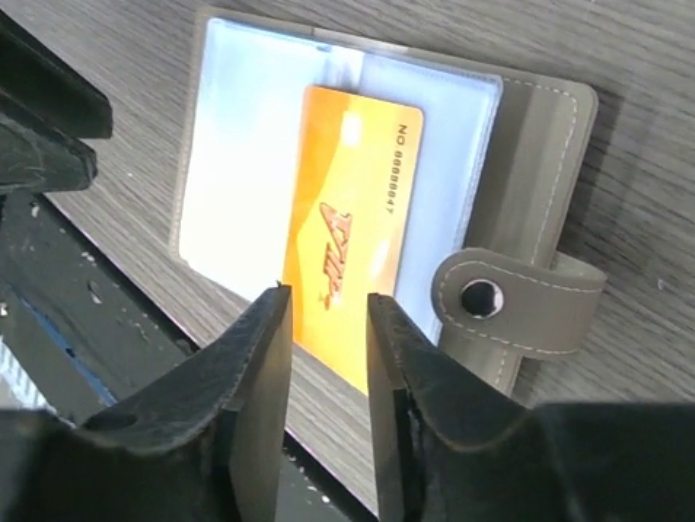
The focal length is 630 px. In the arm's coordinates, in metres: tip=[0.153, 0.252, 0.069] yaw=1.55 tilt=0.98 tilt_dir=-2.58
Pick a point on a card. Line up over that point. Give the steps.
Card: at (360, 129)
Where the gripper would land: (444, 271)
Offset right in the image ≈ -0.017 m
Offset up in the image ≈ 0.043 m
Image right, in the arm's axes = (cos(yaw), sin(yaw)) = (cos(1.55), sin(1.55)) = (0.021, 1.000)
Image up, in the arm's axes = (-sin(yaw), cos(yaw)) = (-1.000, 0.021)
Move = offset right × image right + offset up × image up = -0.017 × (0.021, 1.000) + 0.043 × (-1.000, 0.021) = (-0.043, -0.016) m
Target = tip + move = (0.153, 0.252) + (-0.043, -0.016) = (0.110, 0.236) m
Distance to move = √((-0.043)² + (-0.016)²) = 0.046 m
Lined up before moving (within 0.02 m)? 0.046 ≥ 0.02, so no
